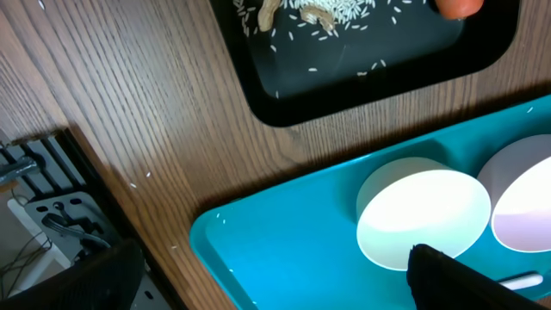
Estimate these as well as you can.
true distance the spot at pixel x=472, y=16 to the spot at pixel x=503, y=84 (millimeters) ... 77
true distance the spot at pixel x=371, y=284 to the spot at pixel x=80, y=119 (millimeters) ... 384
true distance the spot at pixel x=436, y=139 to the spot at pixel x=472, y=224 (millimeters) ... 90
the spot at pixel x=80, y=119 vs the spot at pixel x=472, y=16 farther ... spot at pixel x=80, y=119
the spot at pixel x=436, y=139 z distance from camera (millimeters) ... 265
